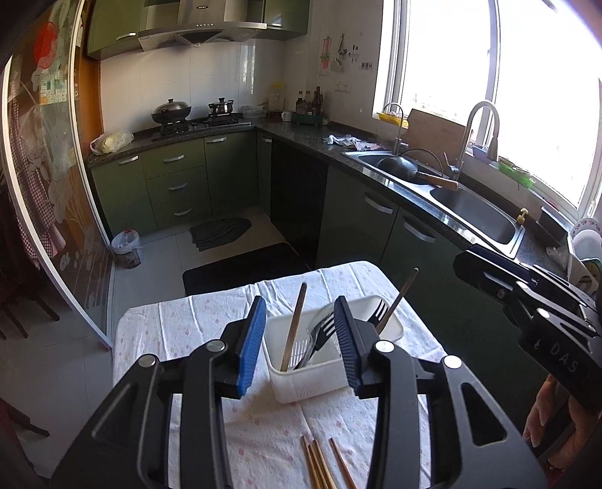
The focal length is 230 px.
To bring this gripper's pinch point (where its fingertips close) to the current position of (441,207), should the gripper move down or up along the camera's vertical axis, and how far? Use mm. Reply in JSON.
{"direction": "up", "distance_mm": 157}

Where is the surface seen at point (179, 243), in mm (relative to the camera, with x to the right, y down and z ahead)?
(-932, -21, 1641)

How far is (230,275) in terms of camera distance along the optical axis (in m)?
1.432

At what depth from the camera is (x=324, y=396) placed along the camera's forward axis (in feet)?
0.959

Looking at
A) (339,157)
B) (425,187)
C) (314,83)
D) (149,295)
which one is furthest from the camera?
(314,83)

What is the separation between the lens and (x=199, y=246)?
1.644m

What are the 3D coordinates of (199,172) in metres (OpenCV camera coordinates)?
(-0.728, -0.544, 1.532)

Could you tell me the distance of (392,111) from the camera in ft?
4.126

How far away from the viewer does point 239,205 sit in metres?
1.894

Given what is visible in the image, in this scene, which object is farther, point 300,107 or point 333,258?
point 300,107

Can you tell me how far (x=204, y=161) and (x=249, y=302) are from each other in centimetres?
142.3

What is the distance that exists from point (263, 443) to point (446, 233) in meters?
0.648

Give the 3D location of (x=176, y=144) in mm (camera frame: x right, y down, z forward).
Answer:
(-833, -696, 1308)

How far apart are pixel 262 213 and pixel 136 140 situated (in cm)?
126.2

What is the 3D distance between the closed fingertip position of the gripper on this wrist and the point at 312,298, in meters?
0.323

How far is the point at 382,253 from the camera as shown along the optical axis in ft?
2.751

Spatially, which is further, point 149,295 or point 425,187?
point 149,295

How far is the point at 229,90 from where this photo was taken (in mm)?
1701

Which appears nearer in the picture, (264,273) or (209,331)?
(209,331)

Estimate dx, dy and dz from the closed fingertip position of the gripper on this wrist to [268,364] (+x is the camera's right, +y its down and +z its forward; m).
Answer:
(-0.027, 0.069, 0.054)

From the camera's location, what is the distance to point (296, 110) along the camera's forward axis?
1.639 m

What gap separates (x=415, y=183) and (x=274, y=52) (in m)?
1.949

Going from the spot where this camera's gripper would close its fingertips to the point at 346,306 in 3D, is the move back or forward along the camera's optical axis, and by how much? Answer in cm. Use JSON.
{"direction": "back", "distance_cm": 1.9}

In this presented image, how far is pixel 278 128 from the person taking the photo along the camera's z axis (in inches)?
57.12

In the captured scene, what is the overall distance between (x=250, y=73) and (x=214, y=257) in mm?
1701

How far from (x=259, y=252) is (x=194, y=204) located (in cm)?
65.6

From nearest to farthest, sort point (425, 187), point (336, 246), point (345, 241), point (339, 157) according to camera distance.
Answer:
point (425, 187), point (339, 157), point (345, 241), point (336, 246)
